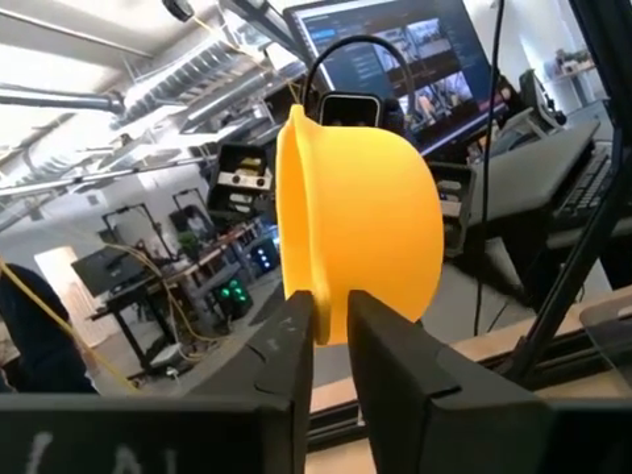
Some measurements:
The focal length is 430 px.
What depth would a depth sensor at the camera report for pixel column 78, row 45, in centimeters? 379.8
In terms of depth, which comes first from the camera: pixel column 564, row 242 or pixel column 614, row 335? pixel column 614, row 335
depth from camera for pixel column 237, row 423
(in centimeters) 3.5
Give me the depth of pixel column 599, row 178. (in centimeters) 87.5
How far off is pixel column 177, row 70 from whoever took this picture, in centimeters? 446.0
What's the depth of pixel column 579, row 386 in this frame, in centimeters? 52.5
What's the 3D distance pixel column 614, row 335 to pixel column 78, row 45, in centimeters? 456.9
